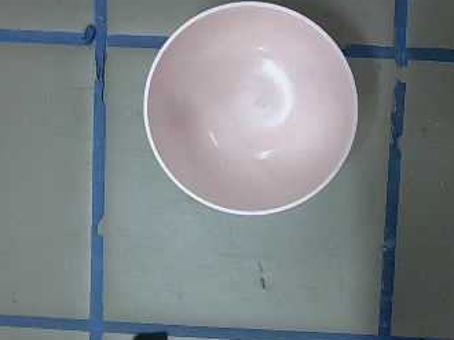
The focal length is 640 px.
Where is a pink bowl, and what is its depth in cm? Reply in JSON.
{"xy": [253, 108], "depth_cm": 50.5}
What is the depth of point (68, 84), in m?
0.514
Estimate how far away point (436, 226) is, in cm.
51.9
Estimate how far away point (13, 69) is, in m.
0.514
